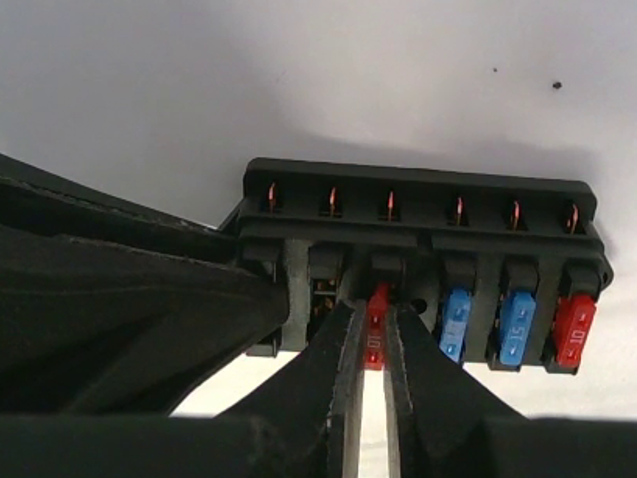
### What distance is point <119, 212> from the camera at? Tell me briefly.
Estimated at 14.4 cm.

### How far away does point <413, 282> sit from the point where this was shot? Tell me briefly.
Around 15.1 cm.

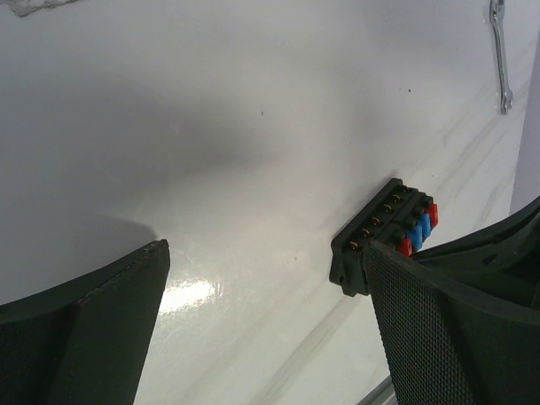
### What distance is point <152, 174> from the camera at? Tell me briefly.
Estimated at 14.7 cm.

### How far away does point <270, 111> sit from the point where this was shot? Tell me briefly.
Around 18.7 cm.

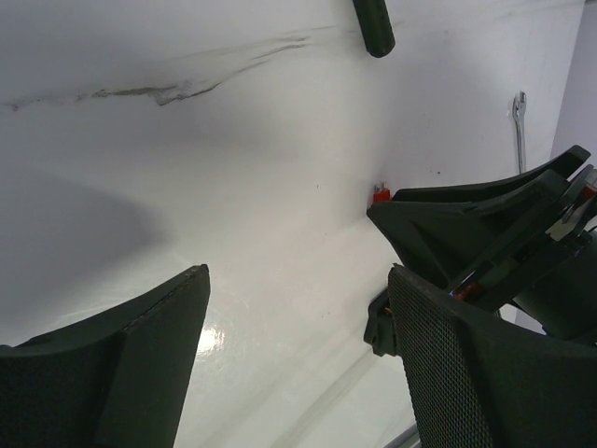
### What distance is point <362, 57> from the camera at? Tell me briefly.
Estimated at 23.5 cm.

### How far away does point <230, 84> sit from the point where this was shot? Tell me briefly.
Around 17.2 cm.

